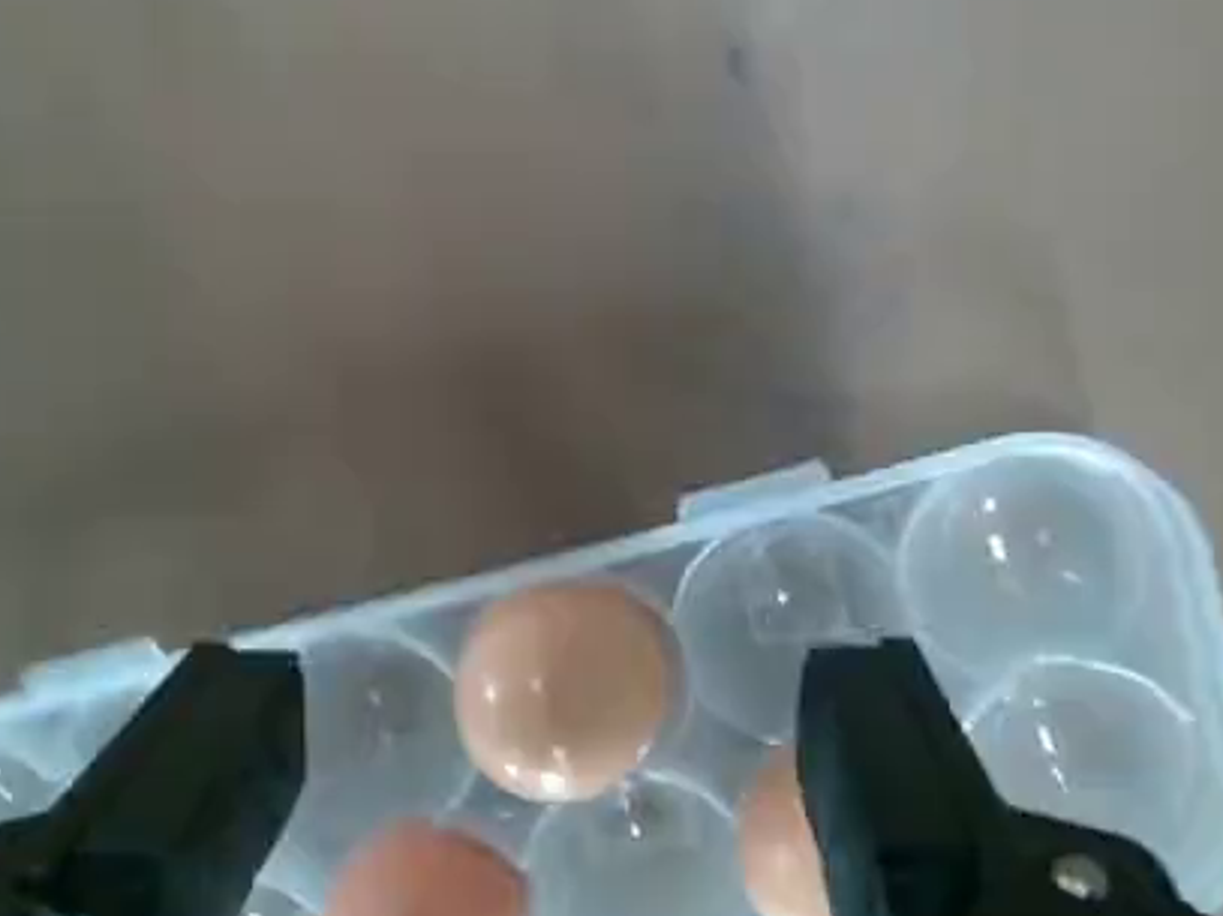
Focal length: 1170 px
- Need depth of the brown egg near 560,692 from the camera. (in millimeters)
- about 222 mm
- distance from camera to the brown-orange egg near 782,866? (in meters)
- about 0.23 m
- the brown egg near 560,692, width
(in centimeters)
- about 4 cm
